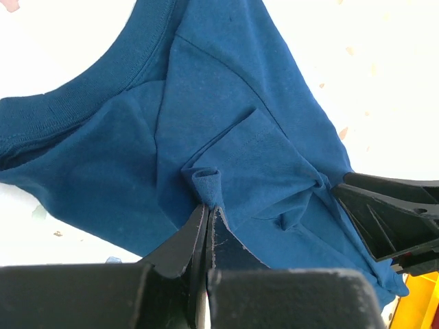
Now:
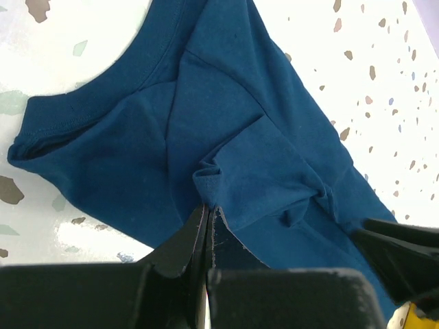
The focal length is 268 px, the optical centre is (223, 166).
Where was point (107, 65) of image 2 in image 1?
[90, 61]
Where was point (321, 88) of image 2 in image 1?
[321, 85]
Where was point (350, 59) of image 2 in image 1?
[351, 54]
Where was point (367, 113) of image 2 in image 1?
[366, 112]
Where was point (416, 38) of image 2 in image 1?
[416, 32]
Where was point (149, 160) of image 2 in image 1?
[139, 166]
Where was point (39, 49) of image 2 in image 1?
[10, 42]
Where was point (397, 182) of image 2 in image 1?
hidden
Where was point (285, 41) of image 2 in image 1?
[285, 35]
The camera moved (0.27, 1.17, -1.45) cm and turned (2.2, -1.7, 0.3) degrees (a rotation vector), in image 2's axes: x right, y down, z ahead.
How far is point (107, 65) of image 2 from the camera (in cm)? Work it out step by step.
Match in image 1: (90, 61)
Lens distortion: small
Corrected for the turn = (90, 61) rotated by (-2.2, 1.7, -0.3) degrees = (101, 75)
Parallax in y = 75 − 65 = 10 px
Pixels from centre = 75 − 166 = -91 px
Depth = (focal length × move down − pixels from centre × move ahead) ÷ parallax = (268 × 1.17 − (-91) × (-1.45)) ÷ 10 = (313.56 − 131.95) ÷ 10 = 181.61 ÷ 10 = 18.2 cm
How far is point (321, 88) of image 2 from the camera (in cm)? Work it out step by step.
Match in image 1: (321, 85)
Lens distortion: small
Corrected for the turn = (321, 85) rotated by (-2.2, 1.7, -0.3) degrees = (329, 95)
Parallax in x = 329 − 321 = 8 px, too small to triangulate
Depth ≈ 31.3 cm
